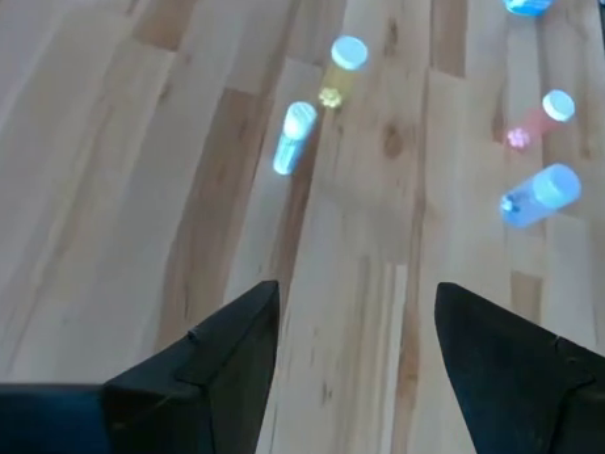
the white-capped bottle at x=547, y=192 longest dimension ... 2.7 inches
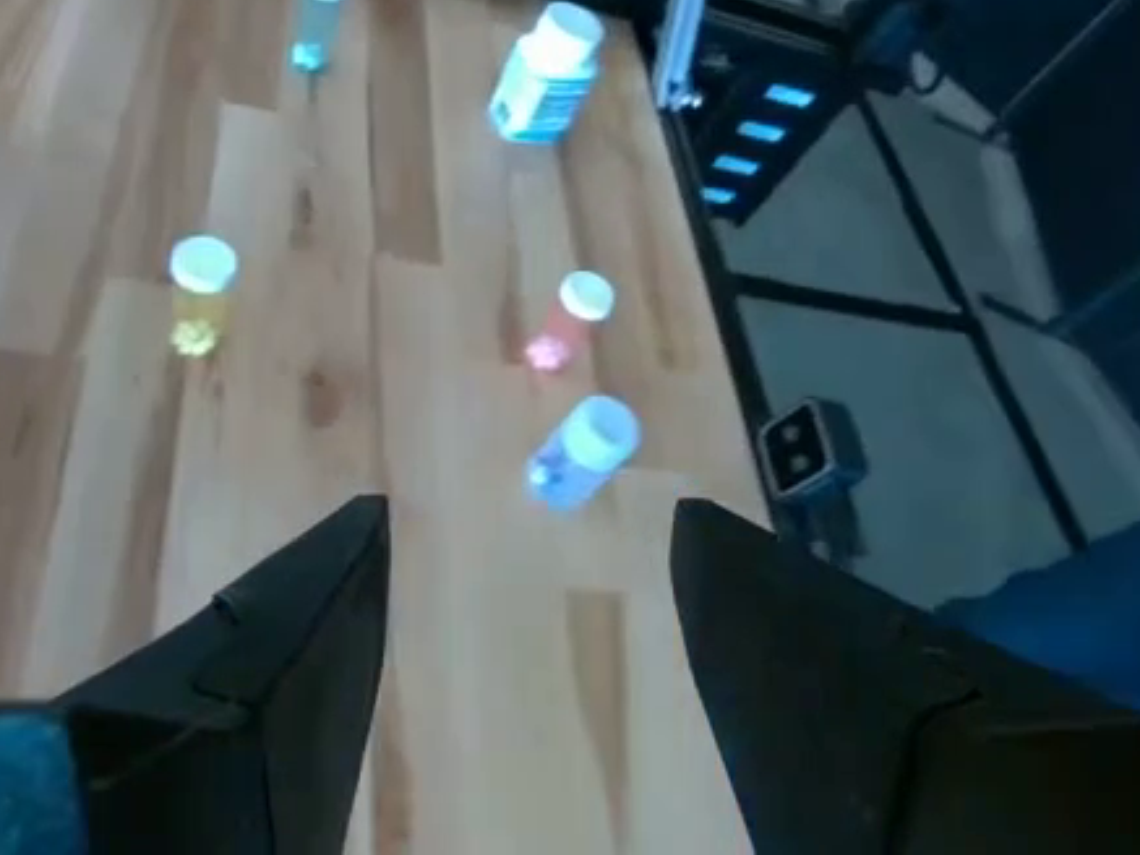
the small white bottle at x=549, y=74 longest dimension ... 3.5 inches
